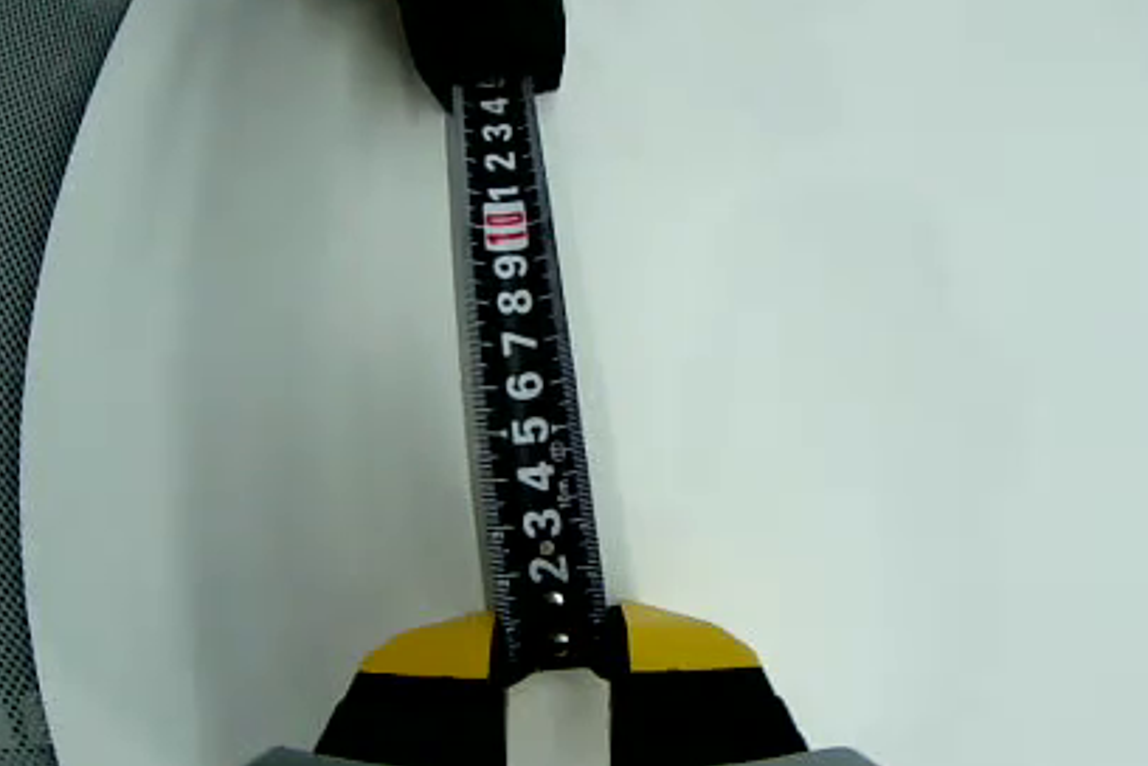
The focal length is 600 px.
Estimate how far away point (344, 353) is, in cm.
14.7
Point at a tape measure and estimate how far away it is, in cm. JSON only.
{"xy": [527, 437], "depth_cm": 12.2}
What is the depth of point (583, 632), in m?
0.11
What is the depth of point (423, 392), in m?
0.14
